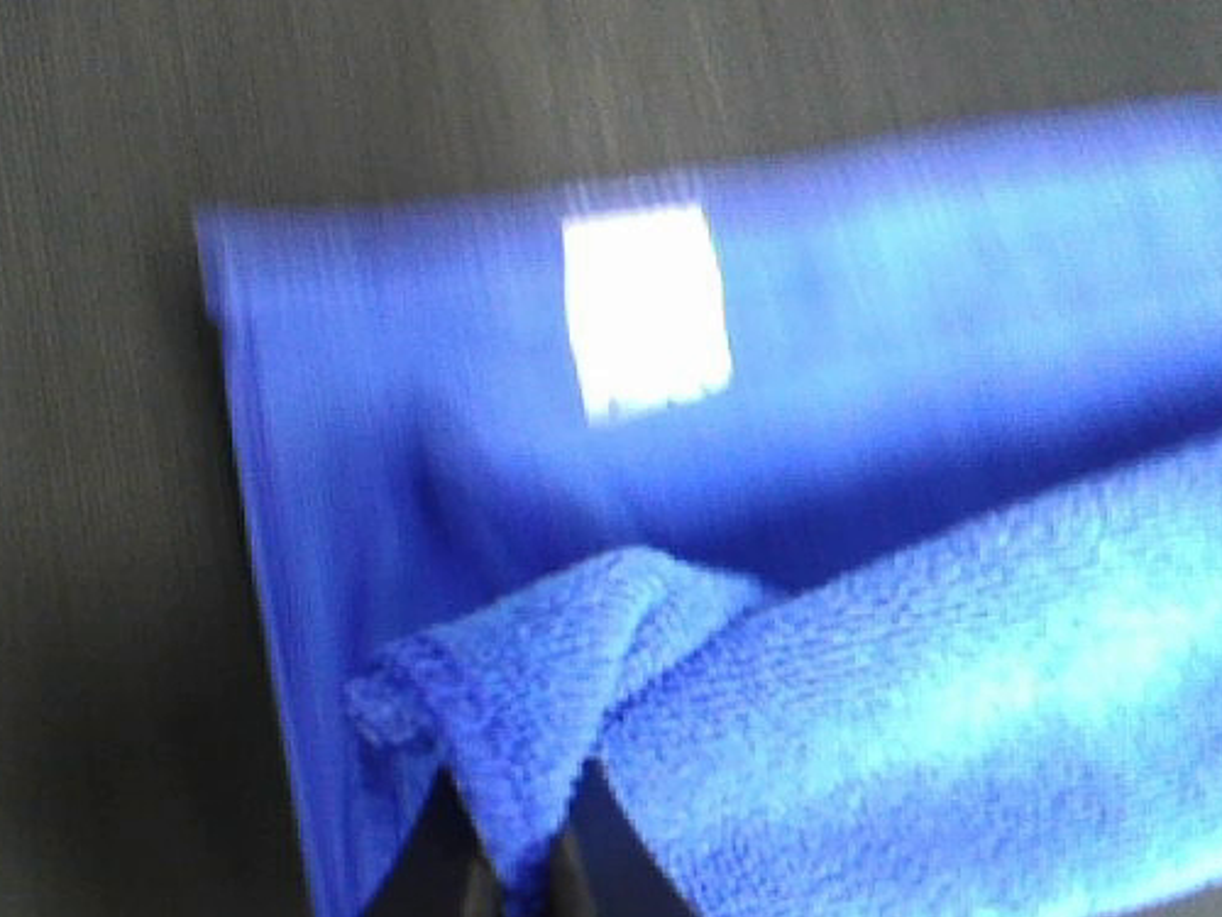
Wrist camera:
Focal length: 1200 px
the white tag located at 646,309 camera distance:
19.1 centimetres
the white tag located at 646,309 width:
2.6 centimetres
